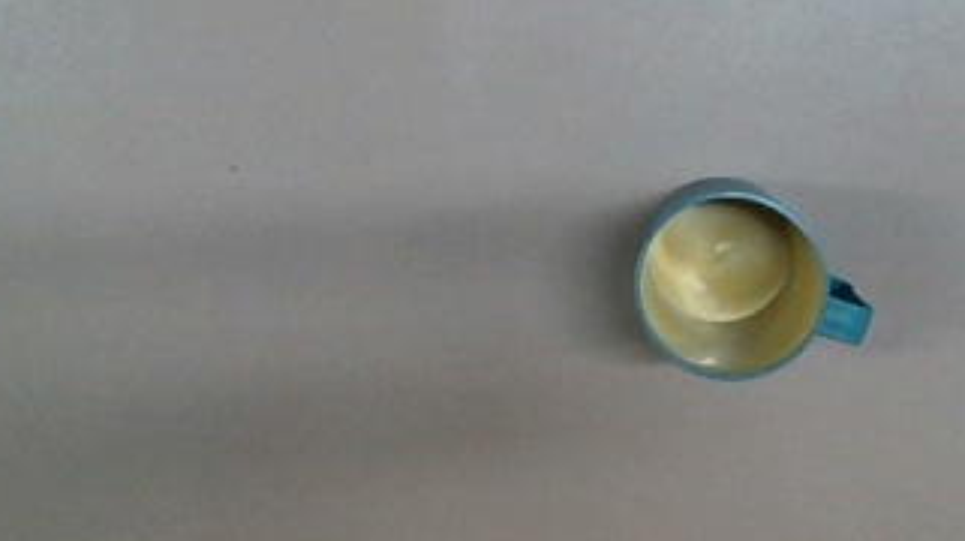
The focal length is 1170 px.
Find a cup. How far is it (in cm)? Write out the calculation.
Position in the image: (738, 296)
Edges: (659, 350), (811, 232)
Apparent size = sqrt((811 - 659)^2 + (350 - 232)^2) = 192 px
Real size ≈ 9.3 cm
Distance = focal length * real size / apparent size = 1170 * 9.3 / 192 = 56.7 cm
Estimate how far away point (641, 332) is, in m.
0.595
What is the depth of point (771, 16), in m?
0.569
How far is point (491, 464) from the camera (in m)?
0.607
